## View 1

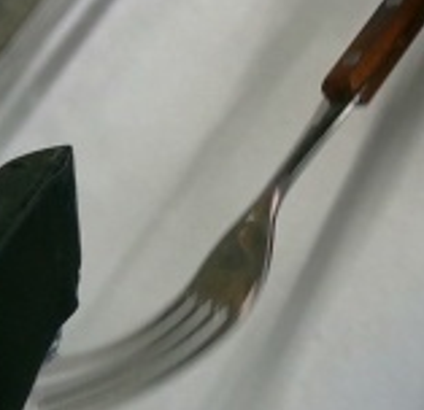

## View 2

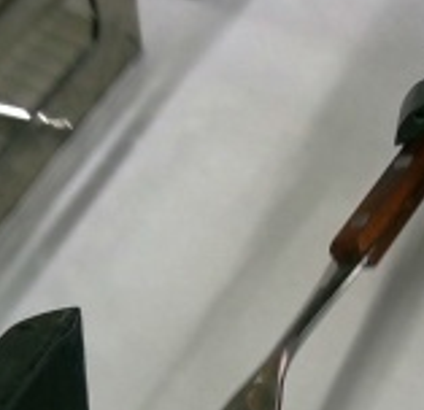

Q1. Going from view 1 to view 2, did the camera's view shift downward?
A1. No.

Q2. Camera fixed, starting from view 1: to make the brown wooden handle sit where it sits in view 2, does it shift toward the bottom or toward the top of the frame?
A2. Toward the bottom.

